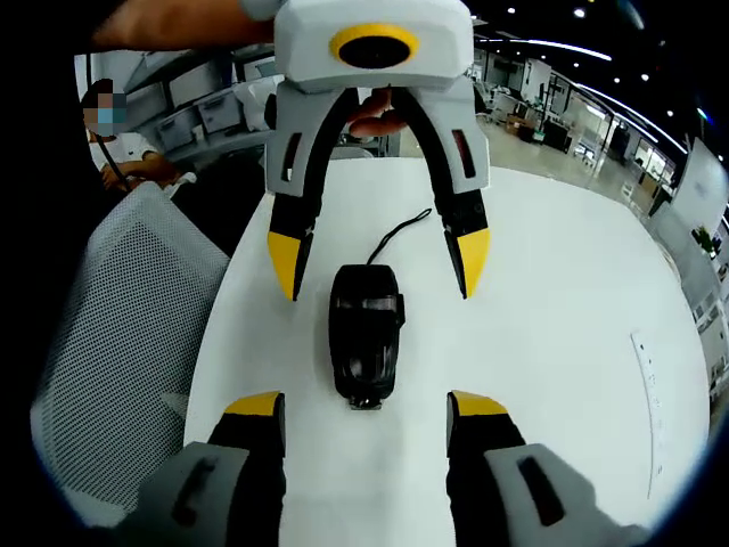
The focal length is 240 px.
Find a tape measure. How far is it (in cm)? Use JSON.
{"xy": [367, 329], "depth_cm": 14.1}
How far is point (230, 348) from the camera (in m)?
0.205
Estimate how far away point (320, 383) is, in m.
0.188
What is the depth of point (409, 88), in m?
0.080
